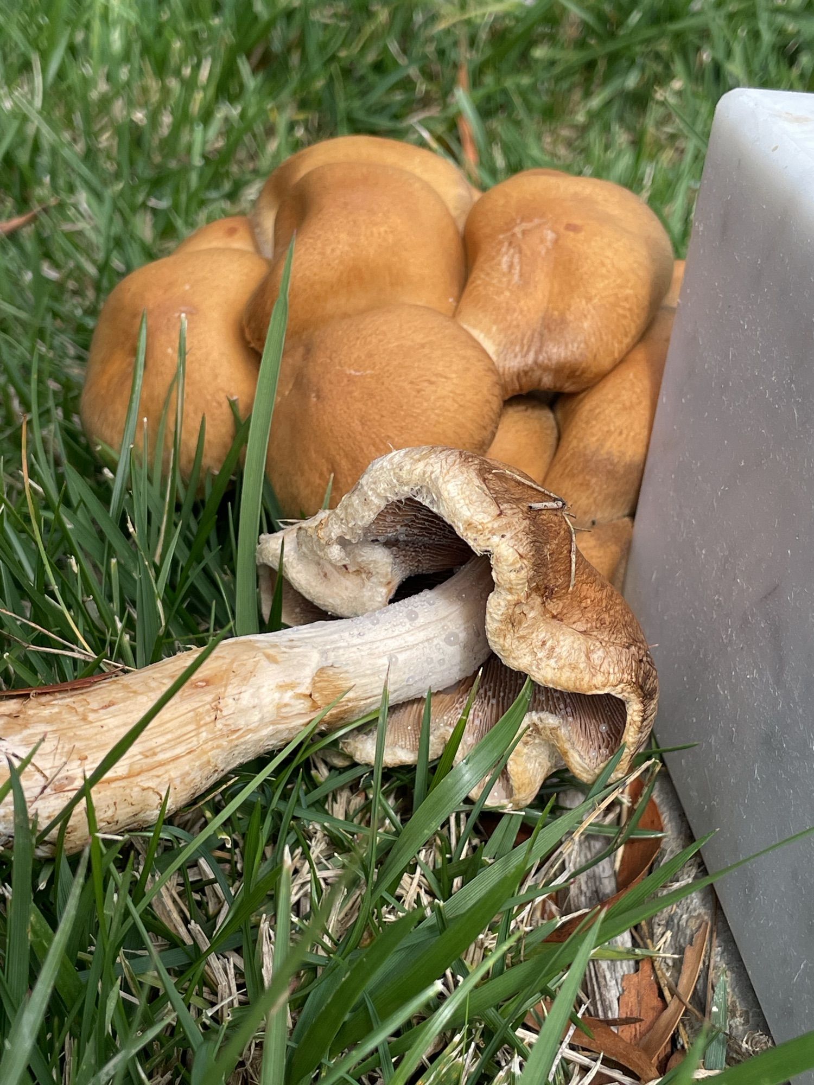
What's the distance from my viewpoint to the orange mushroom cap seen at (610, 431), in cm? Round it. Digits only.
44

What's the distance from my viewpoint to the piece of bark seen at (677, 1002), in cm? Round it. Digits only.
40

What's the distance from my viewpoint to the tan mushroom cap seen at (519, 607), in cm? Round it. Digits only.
37

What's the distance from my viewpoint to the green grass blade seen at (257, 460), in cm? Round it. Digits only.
42

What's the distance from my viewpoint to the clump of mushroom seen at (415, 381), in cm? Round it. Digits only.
42

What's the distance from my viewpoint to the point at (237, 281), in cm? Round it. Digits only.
47

